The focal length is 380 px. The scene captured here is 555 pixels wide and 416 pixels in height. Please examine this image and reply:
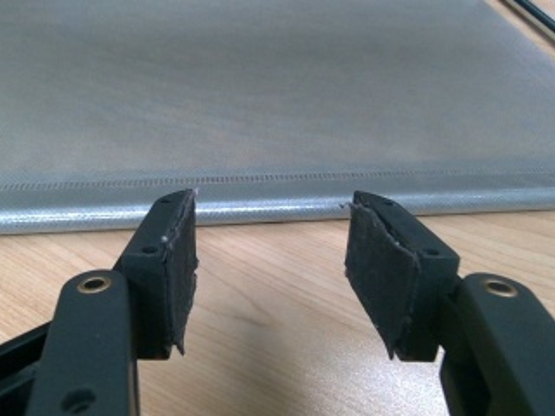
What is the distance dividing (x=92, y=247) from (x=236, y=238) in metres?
0.056

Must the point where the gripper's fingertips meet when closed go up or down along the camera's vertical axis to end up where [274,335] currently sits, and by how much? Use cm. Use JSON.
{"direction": "down", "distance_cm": 3.7}

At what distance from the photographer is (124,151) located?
17.1cm

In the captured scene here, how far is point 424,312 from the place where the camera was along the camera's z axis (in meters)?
0.077

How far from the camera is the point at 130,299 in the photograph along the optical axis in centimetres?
6.6

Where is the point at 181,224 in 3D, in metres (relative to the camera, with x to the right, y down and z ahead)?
(-0.022, 0.004, 0.083)

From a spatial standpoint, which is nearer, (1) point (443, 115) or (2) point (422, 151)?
(2) point (422, 151)

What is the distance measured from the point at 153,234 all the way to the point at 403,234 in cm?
5.2

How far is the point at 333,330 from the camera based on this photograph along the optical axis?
132 mm

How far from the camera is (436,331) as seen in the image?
0.077 metres

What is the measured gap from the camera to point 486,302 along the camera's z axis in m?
0.066

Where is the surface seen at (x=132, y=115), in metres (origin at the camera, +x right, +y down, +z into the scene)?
(-0.075, -0.048, 0.188)

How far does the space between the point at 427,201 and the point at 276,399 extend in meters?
0.106

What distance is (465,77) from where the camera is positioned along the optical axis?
0.249m

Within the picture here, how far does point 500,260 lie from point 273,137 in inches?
4.42

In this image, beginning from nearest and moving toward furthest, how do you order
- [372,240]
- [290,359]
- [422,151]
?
[372,240] < [290,359] < [422,151]

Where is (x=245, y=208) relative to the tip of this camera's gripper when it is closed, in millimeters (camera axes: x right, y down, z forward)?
(-12, -6, 43)

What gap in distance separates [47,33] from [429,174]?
0.243m

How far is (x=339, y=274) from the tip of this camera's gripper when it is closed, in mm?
46

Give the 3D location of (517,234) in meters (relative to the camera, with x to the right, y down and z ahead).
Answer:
(0.102, 0.012, 0.171)

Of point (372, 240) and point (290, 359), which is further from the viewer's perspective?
point (290, 359)

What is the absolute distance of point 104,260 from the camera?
13.6 cm

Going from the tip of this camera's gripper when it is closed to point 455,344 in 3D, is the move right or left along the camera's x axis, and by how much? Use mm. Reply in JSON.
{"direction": "right", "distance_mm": 34}

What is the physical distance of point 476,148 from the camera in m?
0.205

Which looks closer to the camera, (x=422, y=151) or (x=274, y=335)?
(x=274, y=335)

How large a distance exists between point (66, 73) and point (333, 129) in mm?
154

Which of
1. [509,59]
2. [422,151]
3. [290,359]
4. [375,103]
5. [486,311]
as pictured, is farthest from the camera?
[509,59]
